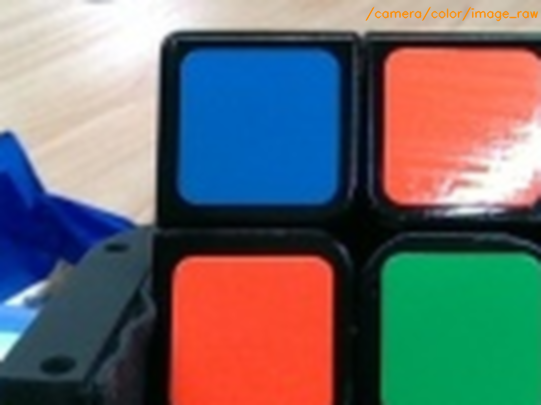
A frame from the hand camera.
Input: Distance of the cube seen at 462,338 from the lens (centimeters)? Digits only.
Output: 8.2
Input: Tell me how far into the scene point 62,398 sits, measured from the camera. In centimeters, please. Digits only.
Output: 7.2
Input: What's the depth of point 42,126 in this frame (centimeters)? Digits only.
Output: 36.5
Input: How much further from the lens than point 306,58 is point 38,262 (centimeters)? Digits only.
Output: 17.6
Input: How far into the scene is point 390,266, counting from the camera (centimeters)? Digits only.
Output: 8.4
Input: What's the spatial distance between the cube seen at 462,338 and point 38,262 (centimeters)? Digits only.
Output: 20.2
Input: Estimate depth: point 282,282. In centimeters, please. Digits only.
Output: 8.6
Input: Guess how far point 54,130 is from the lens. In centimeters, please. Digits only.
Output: 36.0
